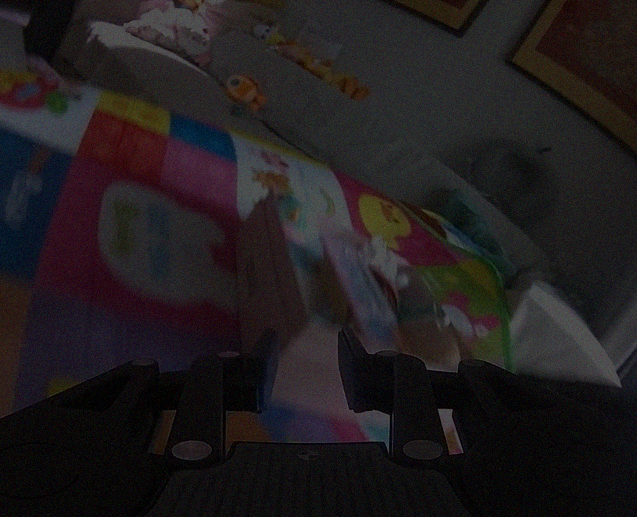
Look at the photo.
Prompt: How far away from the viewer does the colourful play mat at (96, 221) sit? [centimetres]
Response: 26.6 cm

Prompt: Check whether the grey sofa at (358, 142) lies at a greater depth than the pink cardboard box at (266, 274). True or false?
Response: true

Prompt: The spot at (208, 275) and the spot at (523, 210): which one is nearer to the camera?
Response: the spot at (208, 275)

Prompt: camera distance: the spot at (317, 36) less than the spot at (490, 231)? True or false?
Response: false

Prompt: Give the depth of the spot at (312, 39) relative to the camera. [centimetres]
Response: 170.7 cm

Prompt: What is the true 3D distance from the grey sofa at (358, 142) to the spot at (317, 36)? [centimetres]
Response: 77.3 cm

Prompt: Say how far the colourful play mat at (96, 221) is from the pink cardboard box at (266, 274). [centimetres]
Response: 14.0 cm

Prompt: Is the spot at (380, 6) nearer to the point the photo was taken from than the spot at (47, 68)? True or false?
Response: false

